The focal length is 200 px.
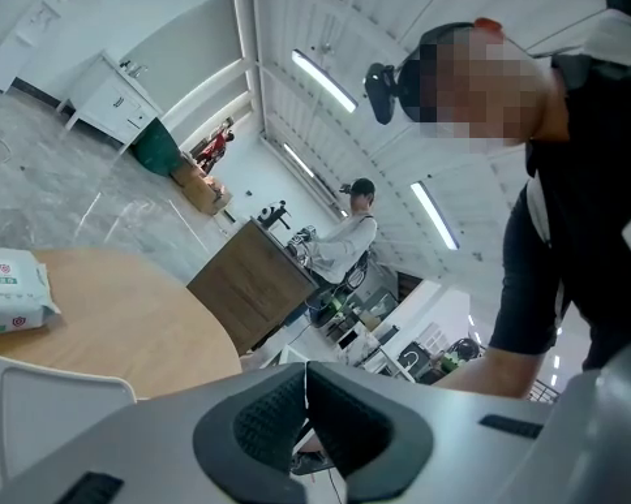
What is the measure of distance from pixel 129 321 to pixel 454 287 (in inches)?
178.19

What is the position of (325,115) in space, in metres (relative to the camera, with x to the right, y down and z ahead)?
(0.198, -2.552, 3.323)

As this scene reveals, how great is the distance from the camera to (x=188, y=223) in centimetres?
241.5

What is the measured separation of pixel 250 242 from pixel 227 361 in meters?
0.573

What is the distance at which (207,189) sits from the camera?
3.423 m

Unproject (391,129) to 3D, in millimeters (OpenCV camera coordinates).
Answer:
(1092, -1770, 2540)

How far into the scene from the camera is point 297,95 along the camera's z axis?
3189mm

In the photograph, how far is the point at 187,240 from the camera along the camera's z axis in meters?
1.968

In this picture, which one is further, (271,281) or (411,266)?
(411,266)

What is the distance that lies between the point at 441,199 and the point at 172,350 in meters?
3.498

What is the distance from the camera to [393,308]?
17.738 ft

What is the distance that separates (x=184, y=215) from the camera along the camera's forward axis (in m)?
2.505

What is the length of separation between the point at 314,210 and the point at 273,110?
2.914 meters

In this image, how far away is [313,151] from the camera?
495.4cm

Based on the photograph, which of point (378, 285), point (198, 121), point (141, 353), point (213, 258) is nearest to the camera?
point (141, 353)

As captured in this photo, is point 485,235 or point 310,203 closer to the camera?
point 485,235

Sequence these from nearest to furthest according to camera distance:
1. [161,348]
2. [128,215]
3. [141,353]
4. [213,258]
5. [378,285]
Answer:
1. [141,353]
2. [161,348]
3. [213,258]
4. [128,215]
5. [378,285]

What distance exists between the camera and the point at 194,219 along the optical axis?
2.812m

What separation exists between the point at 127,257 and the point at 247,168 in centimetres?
543.1

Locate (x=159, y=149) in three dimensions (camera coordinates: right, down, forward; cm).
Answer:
(-233.3, -163.4, 236.1)

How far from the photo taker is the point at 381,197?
4.139 m

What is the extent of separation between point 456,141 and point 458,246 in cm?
161.6

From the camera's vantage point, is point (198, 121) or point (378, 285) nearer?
point (198, 121)
